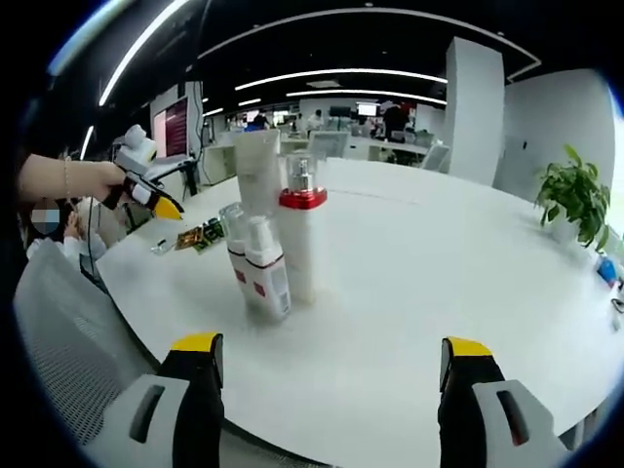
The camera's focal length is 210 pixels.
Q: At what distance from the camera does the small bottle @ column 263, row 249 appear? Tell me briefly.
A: In this image, the depth of the small bottle @ column 263, row 249 is roughly 6.4 inches.
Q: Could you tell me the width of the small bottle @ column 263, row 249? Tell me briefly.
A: The small bottle @ column 263, row 249 is roughly 1.3 inches across.
